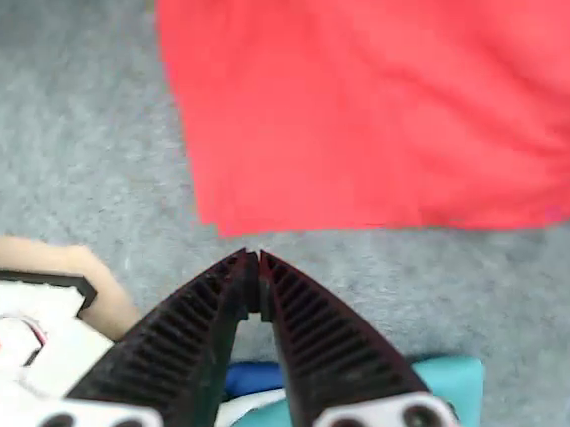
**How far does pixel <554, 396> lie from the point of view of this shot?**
It's 26.8 centimetres away.

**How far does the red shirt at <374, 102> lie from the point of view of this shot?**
It's 18.8 centimetres away.

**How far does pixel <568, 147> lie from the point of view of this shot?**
It's 19.3 centimetres away.

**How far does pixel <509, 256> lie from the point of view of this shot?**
It's 22.2 centimetres away.

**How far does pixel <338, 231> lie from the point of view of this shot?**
It's 22.0 centimetres away.

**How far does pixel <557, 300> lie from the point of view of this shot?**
It's 23.3 centimetres away.

